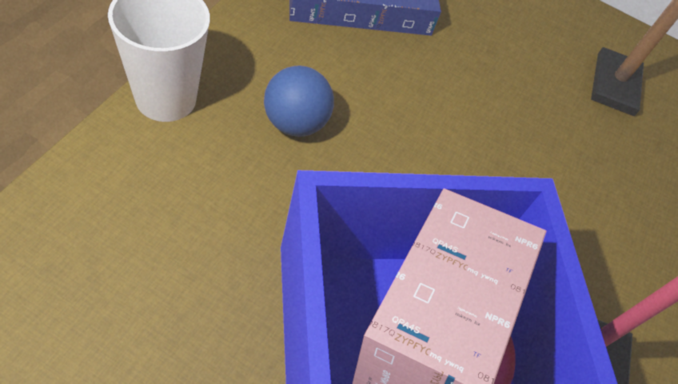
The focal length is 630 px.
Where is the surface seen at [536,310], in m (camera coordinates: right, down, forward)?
(0.153, 0.092, 0.485)

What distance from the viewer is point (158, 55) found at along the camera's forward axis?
512 millimetres

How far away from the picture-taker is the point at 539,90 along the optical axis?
0.718 m

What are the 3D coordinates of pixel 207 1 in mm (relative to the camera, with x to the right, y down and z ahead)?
(-391, -567, 1872)

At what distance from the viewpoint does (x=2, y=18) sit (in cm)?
169.7

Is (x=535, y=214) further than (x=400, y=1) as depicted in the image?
No

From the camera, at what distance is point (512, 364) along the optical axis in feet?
1.503

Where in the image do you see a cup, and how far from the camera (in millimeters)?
(161, 69), 528 millimeters

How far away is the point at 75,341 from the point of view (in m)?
0.477

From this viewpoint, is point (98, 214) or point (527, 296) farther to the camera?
point (98, 214)

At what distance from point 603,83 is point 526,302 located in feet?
1.119

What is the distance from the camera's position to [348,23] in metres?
0.711

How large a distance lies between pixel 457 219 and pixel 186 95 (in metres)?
0.285

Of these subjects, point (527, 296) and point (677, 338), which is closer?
point (527, 296)

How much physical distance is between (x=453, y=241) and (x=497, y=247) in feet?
0.098

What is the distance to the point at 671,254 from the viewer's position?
625mm

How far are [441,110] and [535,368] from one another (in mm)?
294

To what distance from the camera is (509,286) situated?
1.317 feet

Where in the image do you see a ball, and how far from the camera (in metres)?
[298, 101], 0.567 metres
